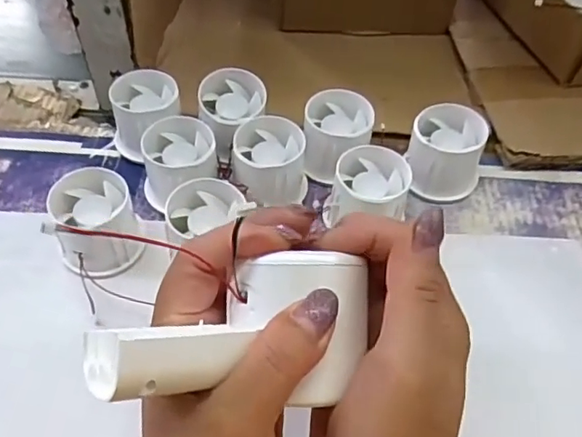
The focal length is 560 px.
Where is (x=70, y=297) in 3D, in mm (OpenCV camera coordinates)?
(-142, 50, 355)

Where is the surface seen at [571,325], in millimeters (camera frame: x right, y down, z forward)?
(178, 68, 362)

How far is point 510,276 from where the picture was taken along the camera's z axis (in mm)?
376

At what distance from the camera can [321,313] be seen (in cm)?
19.8

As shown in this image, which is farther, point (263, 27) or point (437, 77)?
point (263, 27)

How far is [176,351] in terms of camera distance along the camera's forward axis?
0.184 m

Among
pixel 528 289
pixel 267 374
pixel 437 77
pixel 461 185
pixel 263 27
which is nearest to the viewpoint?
pixel 267 374

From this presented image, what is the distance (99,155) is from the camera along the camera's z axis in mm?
438

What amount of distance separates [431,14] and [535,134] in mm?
195

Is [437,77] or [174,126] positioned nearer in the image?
[174,126]

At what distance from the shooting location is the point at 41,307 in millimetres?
352

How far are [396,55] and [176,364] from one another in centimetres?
44.4

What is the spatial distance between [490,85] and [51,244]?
0.386 m

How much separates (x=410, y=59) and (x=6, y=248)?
39.4 cm

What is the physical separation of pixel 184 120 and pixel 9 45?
27.8 cm

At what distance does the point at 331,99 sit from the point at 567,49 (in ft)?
0.695

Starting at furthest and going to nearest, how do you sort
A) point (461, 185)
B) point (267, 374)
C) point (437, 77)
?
point (437, 77)
point (461, 185)
point (267, 374)

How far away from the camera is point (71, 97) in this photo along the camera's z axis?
484mm

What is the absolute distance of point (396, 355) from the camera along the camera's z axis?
0.634 feet

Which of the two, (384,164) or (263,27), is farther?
(263,27)

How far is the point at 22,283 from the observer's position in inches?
14.15

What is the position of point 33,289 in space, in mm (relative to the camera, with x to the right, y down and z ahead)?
(-168, 46, 358)

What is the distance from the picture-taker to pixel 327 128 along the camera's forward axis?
16.63 inches
